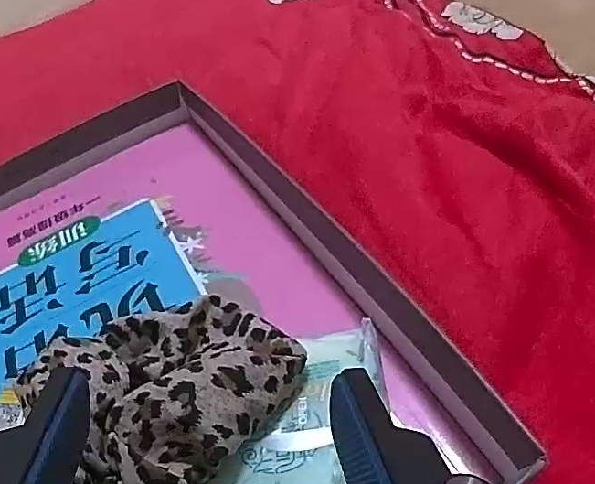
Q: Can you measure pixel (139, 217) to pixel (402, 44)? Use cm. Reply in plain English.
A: Between pixel (139, 217) and pixel (402, 44), the distance is 20.2 centimetres.
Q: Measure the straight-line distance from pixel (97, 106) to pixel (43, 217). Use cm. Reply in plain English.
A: Going straight from pixel (97, 106) to pixel (43, 217) covers 15.6 centimetres.
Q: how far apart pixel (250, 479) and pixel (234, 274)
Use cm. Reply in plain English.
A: The distance separating pixel (250, 479) and pixel (234, 274) is roughly 11.2 centimetres.
